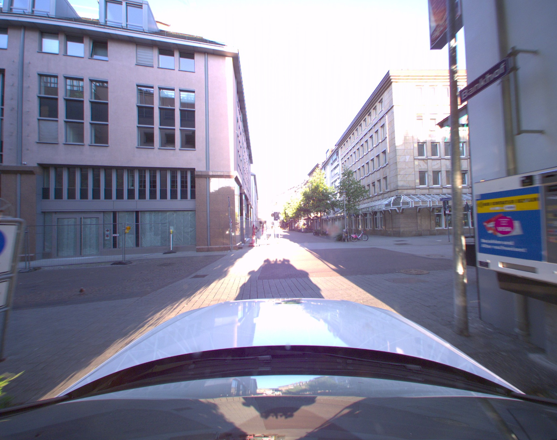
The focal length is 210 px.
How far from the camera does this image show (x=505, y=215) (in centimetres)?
224

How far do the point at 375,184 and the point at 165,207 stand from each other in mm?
23347

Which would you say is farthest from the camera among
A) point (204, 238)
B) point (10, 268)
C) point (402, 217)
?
point (402, 217)

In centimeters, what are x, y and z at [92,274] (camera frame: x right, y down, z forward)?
(-739, 213, 811)

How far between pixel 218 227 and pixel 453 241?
13.5m

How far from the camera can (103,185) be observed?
13.3 metres

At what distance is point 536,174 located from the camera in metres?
1.96

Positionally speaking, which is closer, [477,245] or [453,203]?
[477,245]

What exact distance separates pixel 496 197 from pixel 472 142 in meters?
1.26

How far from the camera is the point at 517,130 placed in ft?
8.34

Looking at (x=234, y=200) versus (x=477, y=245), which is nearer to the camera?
(x=477, y=245)

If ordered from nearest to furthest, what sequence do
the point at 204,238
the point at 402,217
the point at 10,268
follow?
the point at 10,268, the point at 204,238, the point at 402,217

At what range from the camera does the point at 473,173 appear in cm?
311

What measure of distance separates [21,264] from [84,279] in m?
6.13

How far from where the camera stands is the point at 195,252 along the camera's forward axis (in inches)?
516

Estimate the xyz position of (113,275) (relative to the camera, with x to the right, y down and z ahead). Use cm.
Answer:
(-631, 208, 779)

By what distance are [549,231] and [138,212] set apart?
16.7 metres

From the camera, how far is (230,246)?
13.5m

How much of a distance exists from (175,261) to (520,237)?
1145 centimetres

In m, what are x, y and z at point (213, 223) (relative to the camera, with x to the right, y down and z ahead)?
(-4.76, 0.32, 14.34)

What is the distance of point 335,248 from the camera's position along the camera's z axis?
1430cm

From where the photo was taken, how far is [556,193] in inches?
71.1

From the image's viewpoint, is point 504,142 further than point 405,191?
No
